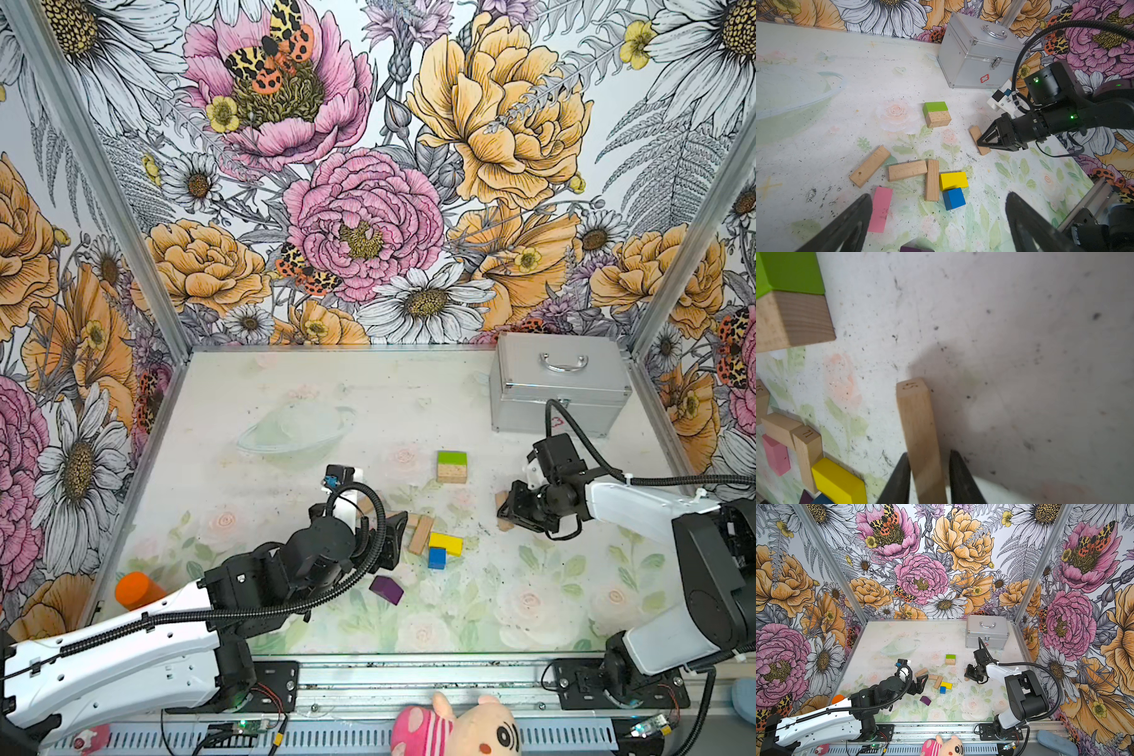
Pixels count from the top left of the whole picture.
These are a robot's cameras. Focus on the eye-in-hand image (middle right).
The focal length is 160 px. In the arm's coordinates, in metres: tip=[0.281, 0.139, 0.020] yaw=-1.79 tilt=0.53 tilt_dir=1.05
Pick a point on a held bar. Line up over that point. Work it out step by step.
Held bar: pixel (916, 416)
Spot straight below the gripper: (928, 460)
Error right in the picture ~ 0.000 m
Error up in the picture ~ 0.034 m
Picture right, in the arm's axes = (cos(yaw), sin(yaw)) = (cos(-1.79), sin(-1.79)) = (-0.217, -0.976)
Picture up, in the arm's axes = (-sin(yaw), cos(yaw)) = (0.976, -0.217)
Move = error right * picture right + error up * picture up = 0.000 * (-0.217, -0.976) + 0.034 * (0.976, -0.217) = (0.033, -0.007) m
Goal = tip + move = (0.281, 0.139) + (0.033, -0.007) = (0.314, 0.132) m
Length of the move = sqrt(0.033**2 + (-0.007)**2) = 0.034 m
Lined up to begin with (within 0.02 m)? 0.034 >= 0.02, so no
